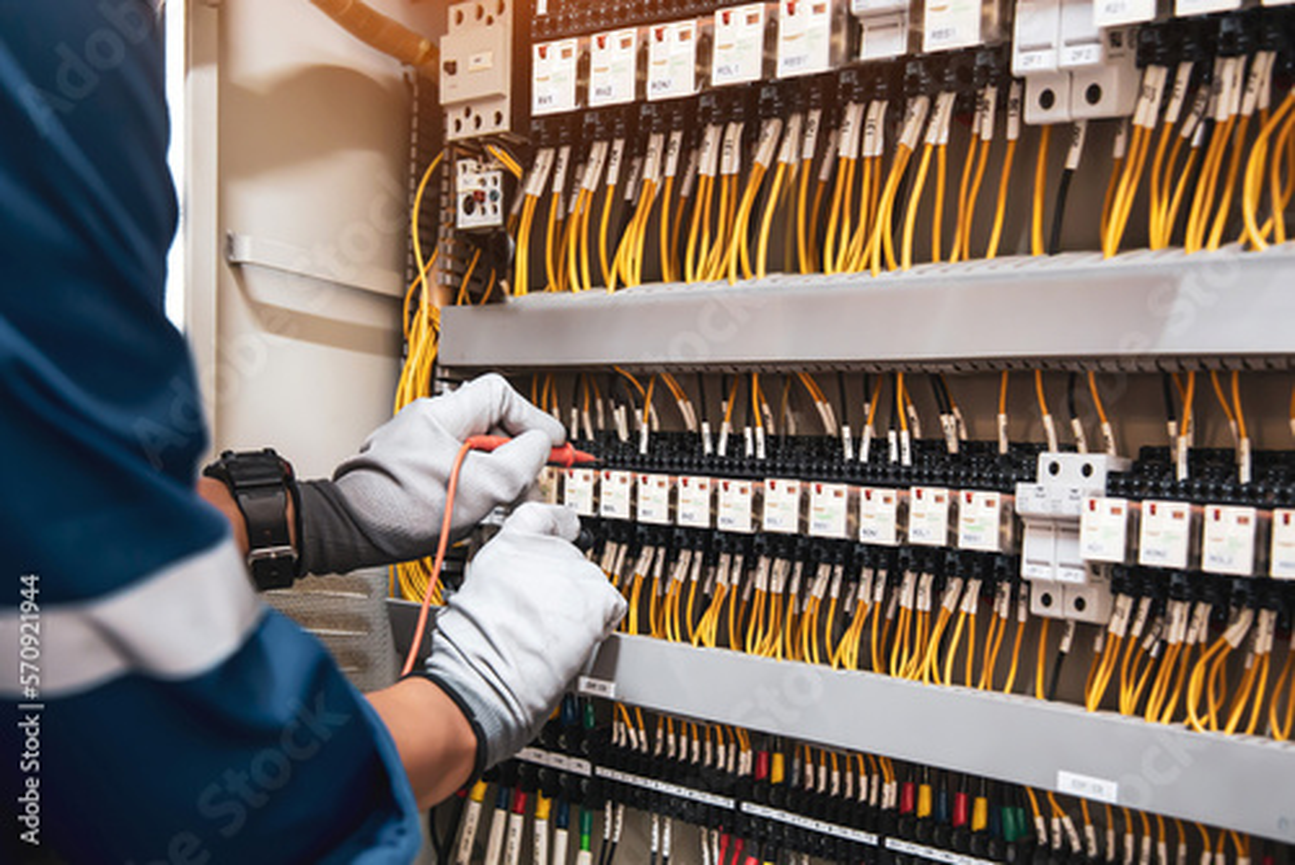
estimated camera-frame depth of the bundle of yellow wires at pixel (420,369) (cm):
86.9
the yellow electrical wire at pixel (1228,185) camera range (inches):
25.0
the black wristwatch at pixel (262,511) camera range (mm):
606
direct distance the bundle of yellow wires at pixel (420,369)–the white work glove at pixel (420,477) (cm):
24.1
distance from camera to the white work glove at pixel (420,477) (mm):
644
